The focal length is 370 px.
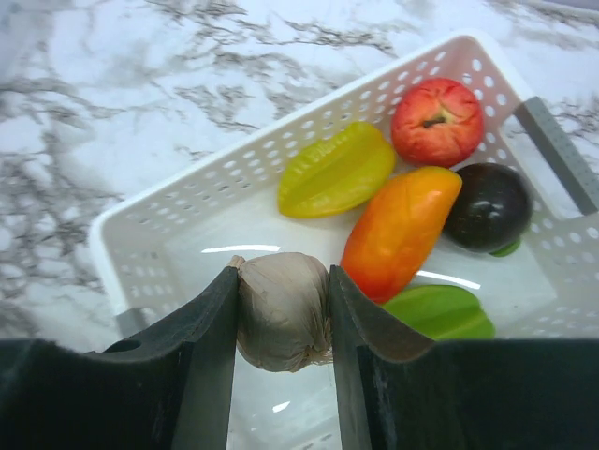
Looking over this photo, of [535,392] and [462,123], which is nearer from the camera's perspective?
[535,392]

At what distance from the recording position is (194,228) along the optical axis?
315 millimetres

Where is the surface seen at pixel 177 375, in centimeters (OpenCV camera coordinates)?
(-2.2, 2.6, 6.4)

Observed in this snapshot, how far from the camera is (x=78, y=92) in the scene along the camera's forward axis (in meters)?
0.35

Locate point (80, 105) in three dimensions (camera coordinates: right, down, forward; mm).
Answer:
(-210, -115, 346)

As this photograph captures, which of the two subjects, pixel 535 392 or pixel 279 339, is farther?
pixel 279 339

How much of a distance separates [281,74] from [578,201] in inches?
9.98

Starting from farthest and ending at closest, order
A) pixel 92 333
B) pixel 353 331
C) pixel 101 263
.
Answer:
pixel 92 333
pixel 101 263
pixel 353 331

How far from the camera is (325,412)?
28.4 centimetres

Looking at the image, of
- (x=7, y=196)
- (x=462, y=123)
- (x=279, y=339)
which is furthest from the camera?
(x=7, y=196)

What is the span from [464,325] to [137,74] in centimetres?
35.5

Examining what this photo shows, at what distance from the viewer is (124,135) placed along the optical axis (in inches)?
13.27

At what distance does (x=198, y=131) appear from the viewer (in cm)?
33.3

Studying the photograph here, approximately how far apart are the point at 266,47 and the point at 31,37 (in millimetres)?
239

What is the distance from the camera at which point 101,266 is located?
229 millimetres

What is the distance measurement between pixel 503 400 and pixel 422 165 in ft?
0.84

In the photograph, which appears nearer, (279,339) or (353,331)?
(353,331)

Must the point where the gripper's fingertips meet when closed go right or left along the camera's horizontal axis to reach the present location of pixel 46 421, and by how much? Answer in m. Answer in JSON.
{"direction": "left", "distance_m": 0.020}

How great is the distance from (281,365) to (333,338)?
0.03 meters

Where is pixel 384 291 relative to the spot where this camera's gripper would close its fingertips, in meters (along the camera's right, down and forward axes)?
(0.062, 0.024, 0.100)

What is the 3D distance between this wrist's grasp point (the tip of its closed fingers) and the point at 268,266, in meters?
0.01

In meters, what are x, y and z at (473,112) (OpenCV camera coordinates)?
(0.118, -0.079, 0.251)

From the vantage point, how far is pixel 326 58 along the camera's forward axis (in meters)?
0.34

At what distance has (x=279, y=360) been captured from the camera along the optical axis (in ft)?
0.46

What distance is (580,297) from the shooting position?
0.26 metres

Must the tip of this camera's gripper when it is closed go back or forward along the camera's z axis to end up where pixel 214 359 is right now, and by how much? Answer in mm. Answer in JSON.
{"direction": "back", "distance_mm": 59}

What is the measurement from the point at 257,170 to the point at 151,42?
188mm
